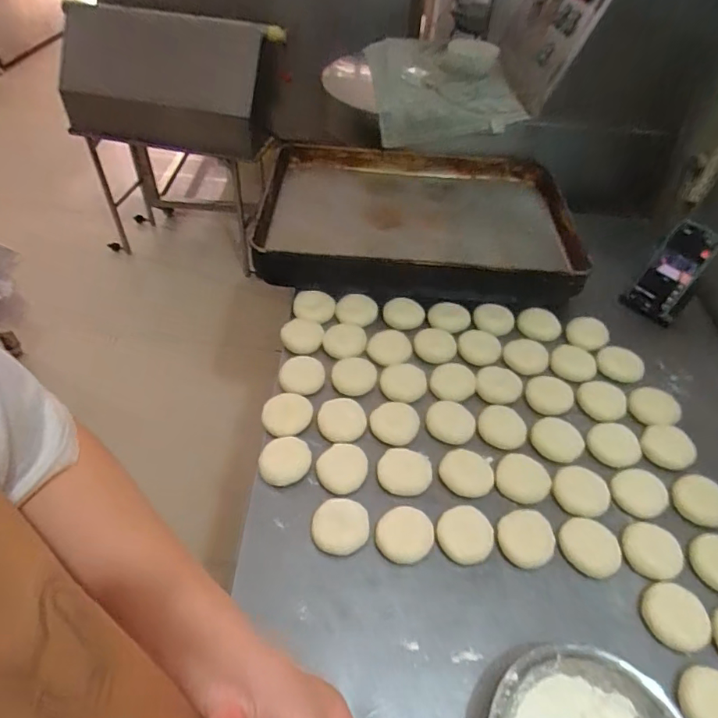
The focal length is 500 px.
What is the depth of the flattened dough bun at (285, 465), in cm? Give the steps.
Opposite edges: (258, 461), (312, 461)
Real size: about 7.1 cm
Size in pixels = 312 - 258 = 54 px
Distance from the camera = focal length * real size / size in pixels = 500 * 7.1 / 54 = 65.7 cm
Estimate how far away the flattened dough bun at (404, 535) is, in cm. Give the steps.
Opposite edges: (374, 534), (434, 534)
Real size: about 7.2 cm
Size in pixels = 434 - 374 = 60 px
Distance from the camera = focal length * real size / size in pixels = 500 * 7.2 / 60 = 60.0 cm
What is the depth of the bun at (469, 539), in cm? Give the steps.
Opposite edges: (465, 505), (465, 565)
Real size: about 7.4 cm
Size in pixels = 565 - 505 = 60 px
Distance from the camera = focal length * real size / size in pixels = 500 * 7.4 / 60 = 61.7 cm
